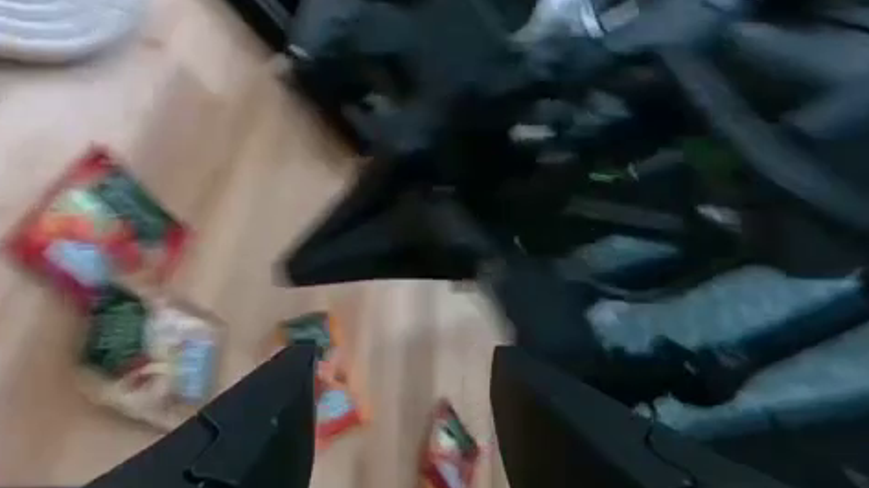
Measured sideways from the fingers, the position of the red strawberry sachet near (98, 236) is 13.4 cm to the left.
The fingertips would draw level with the red strawberry sachet near (98, 236) after a forward move of 16.9 cm.
